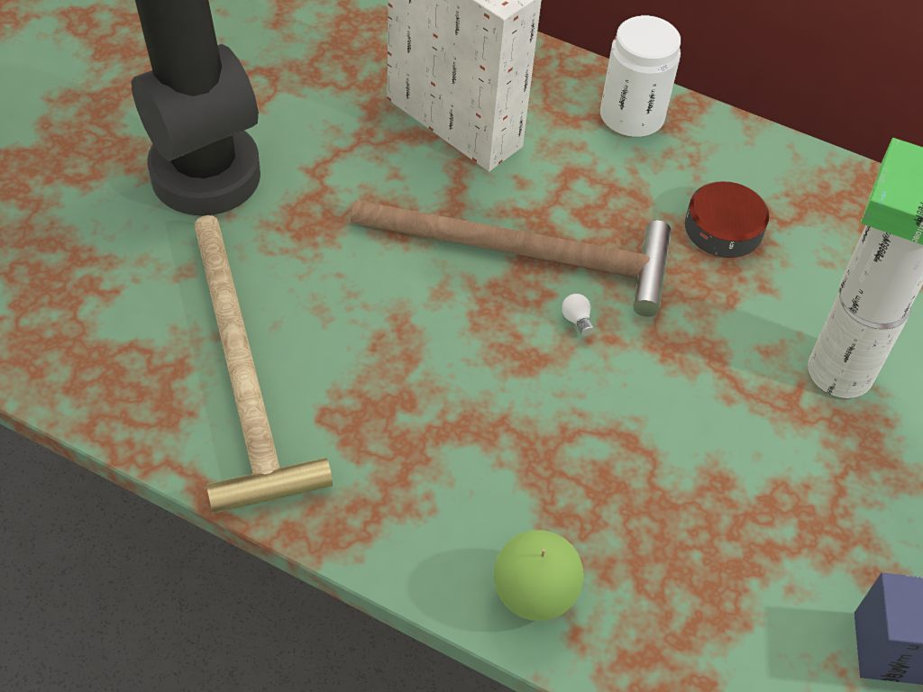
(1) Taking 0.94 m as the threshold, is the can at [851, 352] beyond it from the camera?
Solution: Yes
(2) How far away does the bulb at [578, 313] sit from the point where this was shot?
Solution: Approximately 1.32 m
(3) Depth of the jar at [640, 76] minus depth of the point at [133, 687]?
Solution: Approximately -0.55 m
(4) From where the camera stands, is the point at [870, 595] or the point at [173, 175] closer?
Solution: The point at [870, 595]
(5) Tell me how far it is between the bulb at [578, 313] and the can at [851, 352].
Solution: Approximately 0.26 m
